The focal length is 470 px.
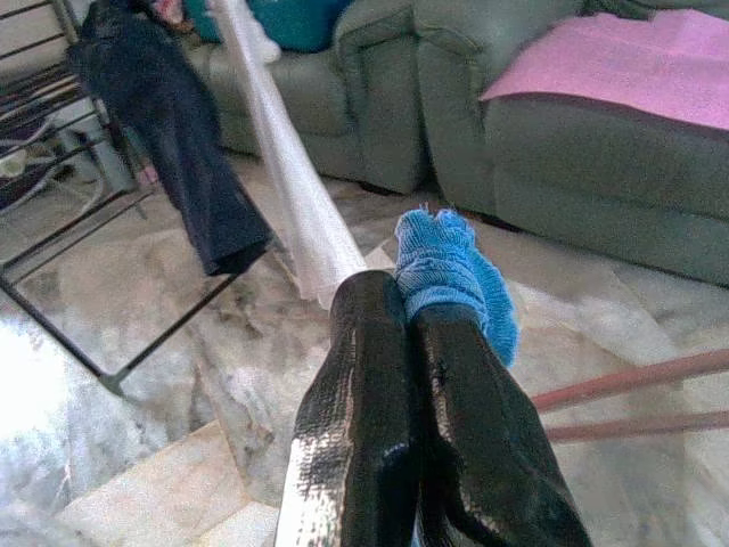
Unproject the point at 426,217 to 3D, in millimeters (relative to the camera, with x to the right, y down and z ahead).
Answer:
(14, -12, 103)

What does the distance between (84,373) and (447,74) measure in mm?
1120

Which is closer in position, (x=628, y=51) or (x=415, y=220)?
(x=415, y=220)

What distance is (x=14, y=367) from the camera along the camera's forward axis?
1.170 meters

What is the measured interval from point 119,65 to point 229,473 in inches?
28.37

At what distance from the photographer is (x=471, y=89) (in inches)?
40.31

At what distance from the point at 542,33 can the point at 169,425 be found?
3.990ft

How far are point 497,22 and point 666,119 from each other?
0.391 meters

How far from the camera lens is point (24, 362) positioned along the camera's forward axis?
1.177m

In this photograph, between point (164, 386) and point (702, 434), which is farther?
point (164, 386)

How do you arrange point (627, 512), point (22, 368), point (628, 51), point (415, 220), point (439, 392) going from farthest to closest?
point (22, 368) → point (628, 51) → point (627, 512) → point (415, 220) → point (439, 392)

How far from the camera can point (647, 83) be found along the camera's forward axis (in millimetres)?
837

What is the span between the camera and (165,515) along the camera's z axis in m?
0.846

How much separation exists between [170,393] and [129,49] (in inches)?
29.57

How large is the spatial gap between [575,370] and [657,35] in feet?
2.380

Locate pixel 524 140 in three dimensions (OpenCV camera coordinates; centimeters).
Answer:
(33.7, -27.7, 97.4)

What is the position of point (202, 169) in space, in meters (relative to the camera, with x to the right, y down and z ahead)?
(-0.200, -0.124, 0.561)

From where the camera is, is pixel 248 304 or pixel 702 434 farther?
pixel 248 304

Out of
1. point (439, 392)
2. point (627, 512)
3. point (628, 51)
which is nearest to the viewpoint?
point (439, 392)

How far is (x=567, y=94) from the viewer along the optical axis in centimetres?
84.3

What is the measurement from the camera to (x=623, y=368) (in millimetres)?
918

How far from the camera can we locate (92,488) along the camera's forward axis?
2.972ft

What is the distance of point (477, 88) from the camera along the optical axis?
3.313 ft
